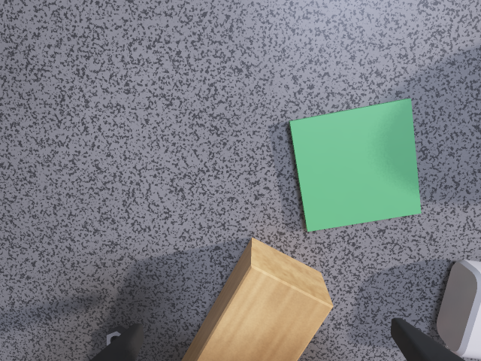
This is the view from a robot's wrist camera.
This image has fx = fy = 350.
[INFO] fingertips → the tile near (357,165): 7.8cm.
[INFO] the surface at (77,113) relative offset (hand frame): Left by 7.9cm, then up by 6.1cm, then forward by 6.2cm.
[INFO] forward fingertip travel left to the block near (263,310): 3.1cm.
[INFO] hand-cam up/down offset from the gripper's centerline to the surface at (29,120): Up by 5.8cm.
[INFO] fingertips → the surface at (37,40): 14.4cm.
